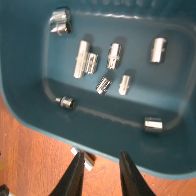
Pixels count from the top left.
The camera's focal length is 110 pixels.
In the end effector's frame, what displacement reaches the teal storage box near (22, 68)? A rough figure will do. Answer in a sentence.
Shift 116 millimetres left, 53 millimetres up and 92 millimetres forward.

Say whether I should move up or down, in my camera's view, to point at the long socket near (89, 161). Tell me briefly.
Down in the wrist-cam view.

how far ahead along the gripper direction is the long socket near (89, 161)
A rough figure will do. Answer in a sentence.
The long socket near (89, 161) is 61 millimetres ahead.

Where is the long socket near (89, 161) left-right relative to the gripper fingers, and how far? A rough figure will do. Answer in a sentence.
I'd say 26 millimetres left.

